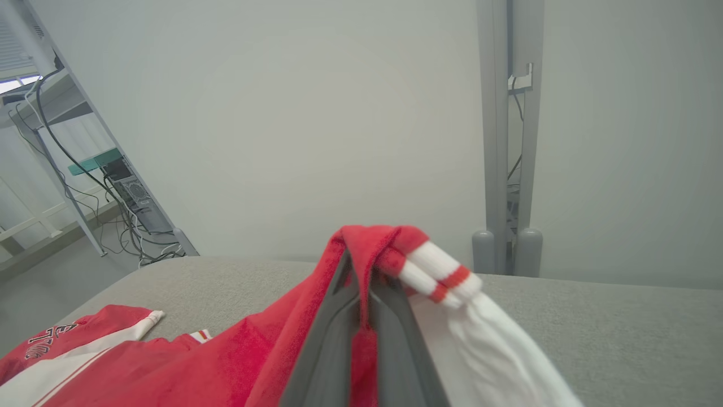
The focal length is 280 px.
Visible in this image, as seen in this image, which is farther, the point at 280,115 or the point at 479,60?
the point at 280,115

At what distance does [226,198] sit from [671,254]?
2.898 ft

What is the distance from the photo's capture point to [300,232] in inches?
27.09

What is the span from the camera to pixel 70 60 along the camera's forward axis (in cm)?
64.0

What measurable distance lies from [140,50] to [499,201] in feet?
2.482

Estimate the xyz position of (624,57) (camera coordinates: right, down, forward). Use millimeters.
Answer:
(300, -193, 300)

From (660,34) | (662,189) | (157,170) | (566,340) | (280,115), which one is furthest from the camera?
(157,170)

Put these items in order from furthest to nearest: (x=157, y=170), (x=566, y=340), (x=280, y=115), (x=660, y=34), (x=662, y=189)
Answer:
(x=157, y=170), (x=280, y=115), (x=662, y=189), (x=660, y=34), (x=566, y=340)

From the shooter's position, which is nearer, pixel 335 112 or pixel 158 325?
pixel 158 325

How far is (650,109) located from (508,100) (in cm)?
15.9

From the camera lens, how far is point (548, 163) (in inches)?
15.64

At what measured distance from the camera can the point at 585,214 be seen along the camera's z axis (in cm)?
41.6

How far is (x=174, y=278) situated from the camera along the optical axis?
15.85 inches

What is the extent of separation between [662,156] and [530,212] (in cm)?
17.0

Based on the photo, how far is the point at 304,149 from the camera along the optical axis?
0.542 m

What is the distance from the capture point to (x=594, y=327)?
7.34 inches

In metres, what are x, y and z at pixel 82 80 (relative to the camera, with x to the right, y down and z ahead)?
(-0.705, -0.371, 0.667)

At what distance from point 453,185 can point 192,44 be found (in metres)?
0.537

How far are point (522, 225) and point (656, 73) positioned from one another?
251mm

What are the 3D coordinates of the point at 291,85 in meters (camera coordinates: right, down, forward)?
(-0.120, -0.243, 0.475)

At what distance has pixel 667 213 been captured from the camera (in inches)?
14.41

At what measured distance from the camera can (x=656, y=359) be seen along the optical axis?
0.157m

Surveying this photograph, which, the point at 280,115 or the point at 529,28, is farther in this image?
the point at 280,115
